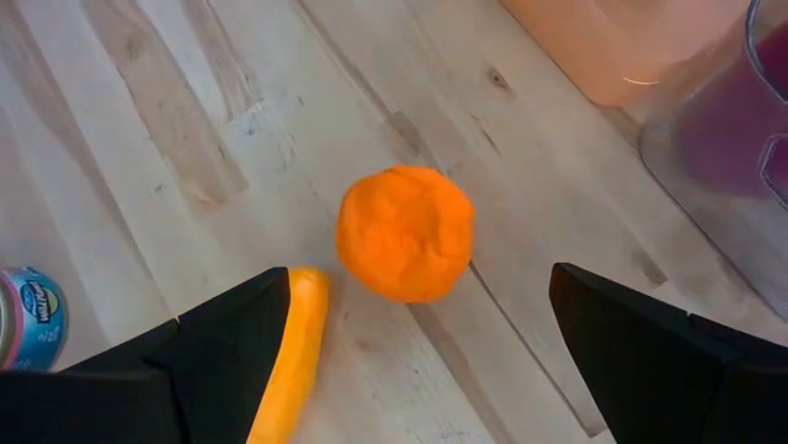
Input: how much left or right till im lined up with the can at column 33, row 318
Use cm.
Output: Left 22.9 centimeters.
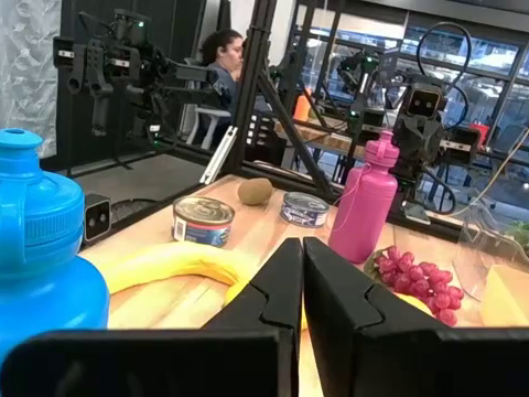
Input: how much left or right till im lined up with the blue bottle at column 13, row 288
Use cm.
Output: Left 11.2 centimeters.
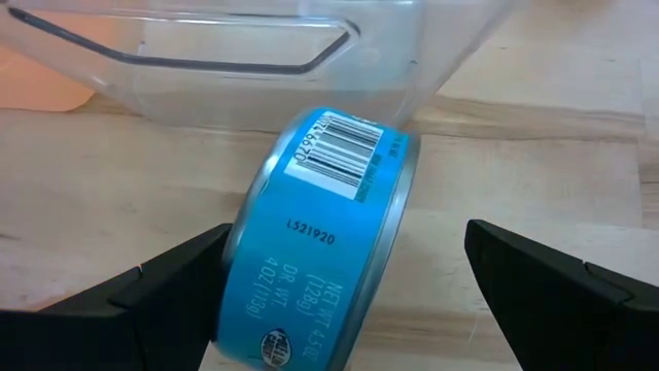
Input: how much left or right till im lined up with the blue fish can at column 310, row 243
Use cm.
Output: Left 1.4 centimeters.
